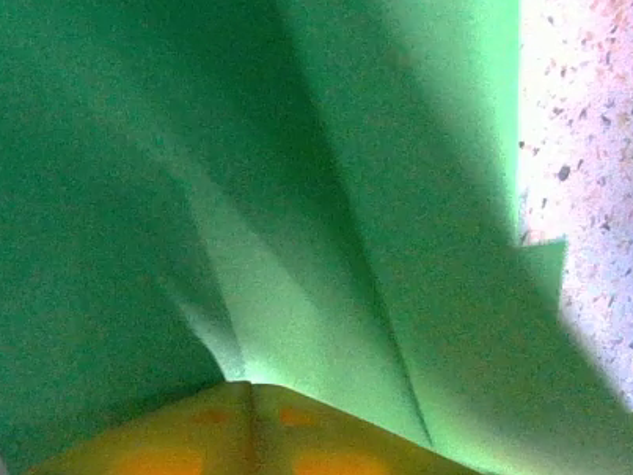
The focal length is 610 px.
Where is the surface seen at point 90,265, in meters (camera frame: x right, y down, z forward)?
(-0.028, 0.004, 0.074)

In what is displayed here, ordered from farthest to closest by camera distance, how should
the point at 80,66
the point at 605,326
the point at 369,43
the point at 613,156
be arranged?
the point at 605,326, the point at 613,156, the point at 369,43, the point at 80,66

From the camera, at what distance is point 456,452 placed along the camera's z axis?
0.437ft

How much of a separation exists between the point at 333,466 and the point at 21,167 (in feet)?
0.165

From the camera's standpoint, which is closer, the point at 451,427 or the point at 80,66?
the point at 80,66

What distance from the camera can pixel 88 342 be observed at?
77 mm

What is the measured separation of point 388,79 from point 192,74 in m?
0.034

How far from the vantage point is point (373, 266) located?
0.107 meters

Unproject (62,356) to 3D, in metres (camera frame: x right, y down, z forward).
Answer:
(-0.032, 0.015, 0.075)

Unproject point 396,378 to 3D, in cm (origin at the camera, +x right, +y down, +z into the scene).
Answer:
(1.5, 2.6, 12.0)

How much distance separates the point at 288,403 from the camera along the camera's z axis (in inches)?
3.35

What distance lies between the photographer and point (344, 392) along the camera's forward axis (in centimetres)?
11.1

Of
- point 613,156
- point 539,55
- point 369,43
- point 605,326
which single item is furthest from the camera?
point 605,326

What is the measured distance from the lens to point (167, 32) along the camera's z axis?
0.071 metres

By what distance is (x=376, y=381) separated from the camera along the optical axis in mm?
117

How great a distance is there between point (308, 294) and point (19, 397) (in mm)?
45

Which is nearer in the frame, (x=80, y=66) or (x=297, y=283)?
(x=80, y=66)

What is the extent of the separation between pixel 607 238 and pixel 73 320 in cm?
12.2

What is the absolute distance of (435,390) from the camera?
12.7cm

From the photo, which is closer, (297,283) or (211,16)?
(211,16)

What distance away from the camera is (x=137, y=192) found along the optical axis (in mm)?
76

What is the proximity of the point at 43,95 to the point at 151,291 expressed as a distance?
0.097 ft
